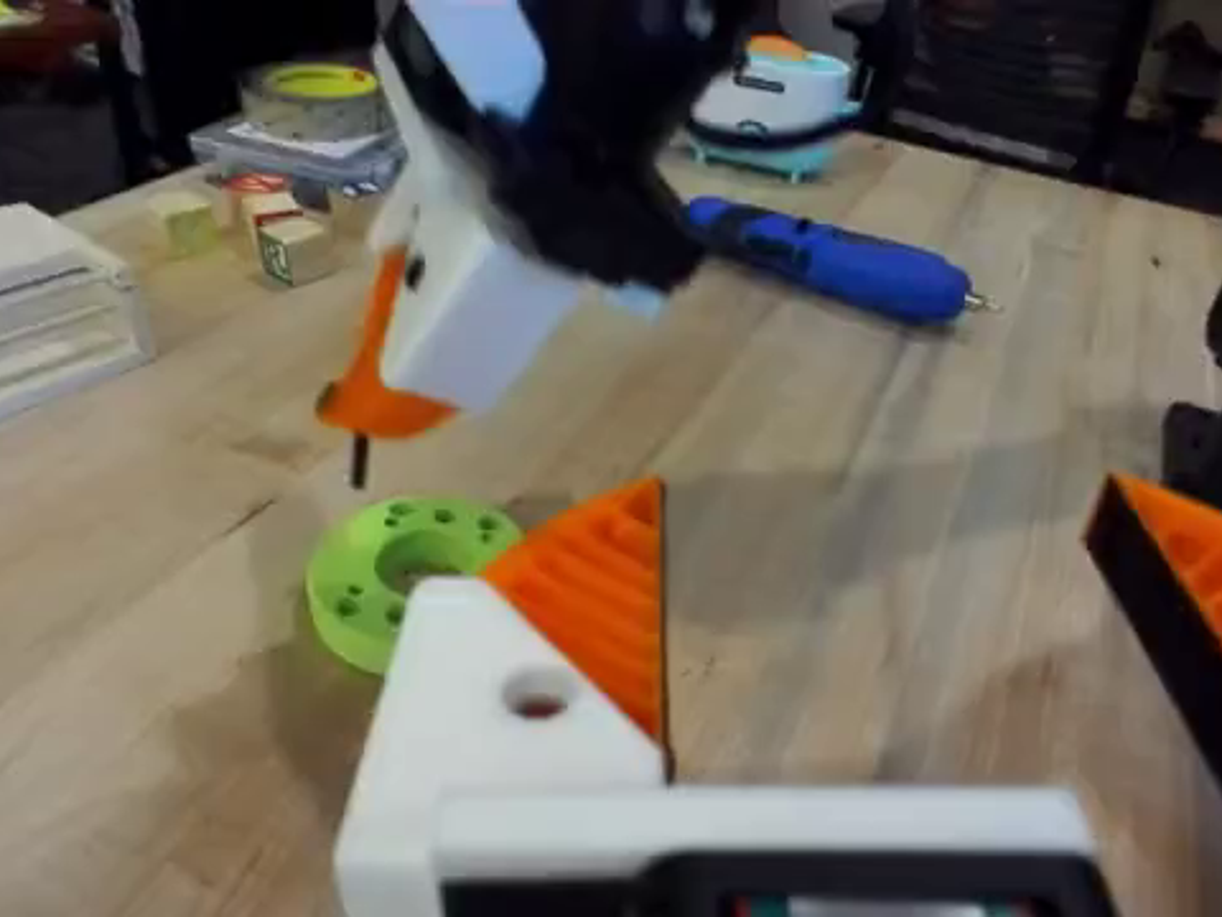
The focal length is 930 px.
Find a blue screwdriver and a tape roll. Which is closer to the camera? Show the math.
Blue screwdriver: at (882, 276), depth ~ 59.6 cm
Tape roll: at (309, 100), depth ~ 65.7 cm
Depths: 59.6 < 65.7
Closer to the camera: blue screwdriver
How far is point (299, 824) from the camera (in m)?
0.30
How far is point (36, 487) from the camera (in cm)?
40.9
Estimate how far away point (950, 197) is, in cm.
81.4
